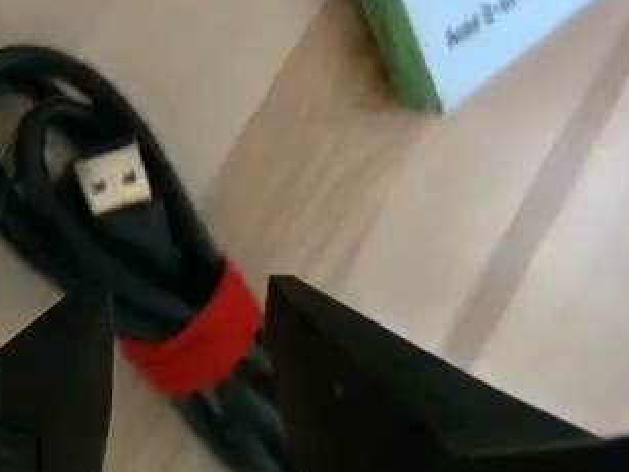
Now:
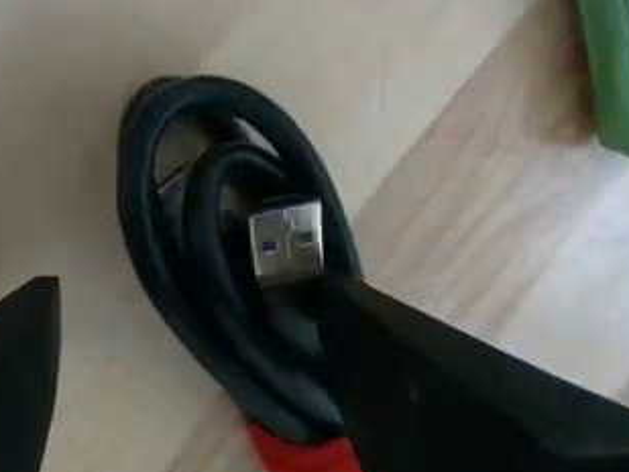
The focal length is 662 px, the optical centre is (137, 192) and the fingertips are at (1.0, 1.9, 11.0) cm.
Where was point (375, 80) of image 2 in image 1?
[205, 76]
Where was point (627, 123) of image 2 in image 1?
[412, 86]
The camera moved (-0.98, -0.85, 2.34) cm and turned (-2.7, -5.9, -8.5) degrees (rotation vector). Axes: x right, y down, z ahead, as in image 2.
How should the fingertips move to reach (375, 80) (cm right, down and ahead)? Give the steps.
In image 1: (205, 76)
Lens distortion: small
With the camera's turn undone = (205, 76) rotated by (2.7, 5.9, 8.5) degrees = (295, 58)
Disparity in x = 295 - 375 = -80 px
Pixels from centre = 295 - 137 = 158 px
Depth = (focal length * move right - pixels from centre * move ahead) / disparity = (662 * (-0.98) - 158 * 2.34) / (-80) = (-648.76 - 369.72) / (-80) = -1018.48 / (-80) = 12.7 cm
Right of the camera = (x - centre x) * depth / focal length = (375 - 137) * 12.7 / 662 = 4.6 cm
Down from the camera = (y - centre y) * depth / focal length = (80 - 192) * 12.7 / 662 = -2.1 cm
Offset = (right, down, depth) - fingertips = (4.6, -2.1, 12.7) - (1.0, 1.9, 11.0) = (3.6, -4.0, 1.7) cm
If I closed now, would that point be between the fingertips? no
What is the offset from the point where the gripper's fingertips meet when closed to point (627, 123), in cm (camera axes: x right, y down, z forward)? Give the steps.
In image 1: (412, 86)
Lens distortion: small
With the camera's turn undone = (412, 86) rotated by (2.7, 5.9, 8.5) degrees = (514, 97)
Disparity in x = 514 - 627 = -113 px
Pixels from centre = 514 - 137 = 377 px
Depth = (focal length * move right - pixels from centre * move ahead) / disparity = (662 * (-0.98) - 377 * 2.34) / (-113) = (-648.76 - 882.18) / (-113) = -1530.94 / (-113) = 13.5 cm
Right of the camera ≈ 10.2 cm
Down from the camera ≈ -1.4 cm
Offset = (right, down, depth) - fingertips = (10.2, -1.4, 13.5) - (1.0, 1.9, 11.0) = (9.2, -3.3, 2.5) cm
If I closed now, would that point be between the fingertips? no
